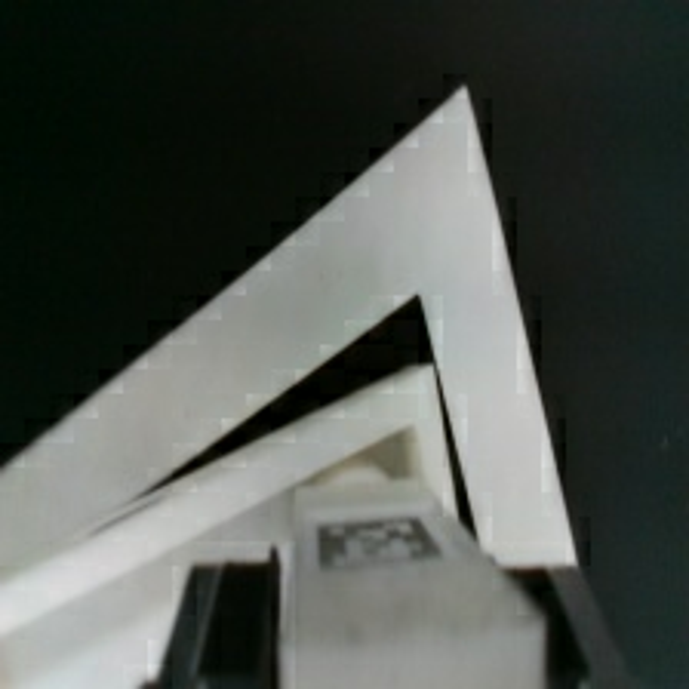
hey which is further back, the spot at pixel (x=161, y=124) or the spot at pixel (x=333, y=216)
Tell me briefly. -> It would be the spot at pixel (x=161, y=124).
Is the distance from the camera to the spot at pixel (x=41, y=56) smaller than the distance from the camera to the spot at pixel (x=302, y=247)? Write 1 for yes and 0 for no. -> 0
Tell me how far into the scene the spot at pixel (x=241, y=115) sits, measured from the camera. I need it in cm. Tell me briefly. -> Roughly 14.4 centimeters from the viewpoint.
